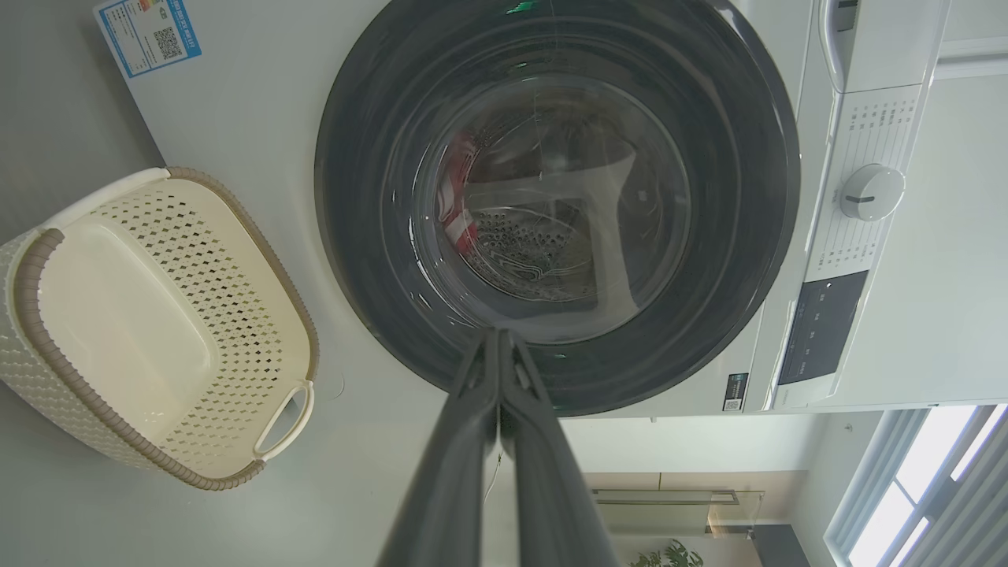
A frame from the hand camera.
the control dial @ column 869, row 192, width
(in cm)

4.9 cm

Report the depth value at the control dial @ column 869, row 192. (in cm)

32.5 cm

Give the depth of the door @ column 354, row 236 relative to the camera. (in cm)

37.9 cm

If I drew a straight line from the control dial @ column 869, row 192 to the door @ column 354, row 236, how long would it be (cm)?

47.7 cm

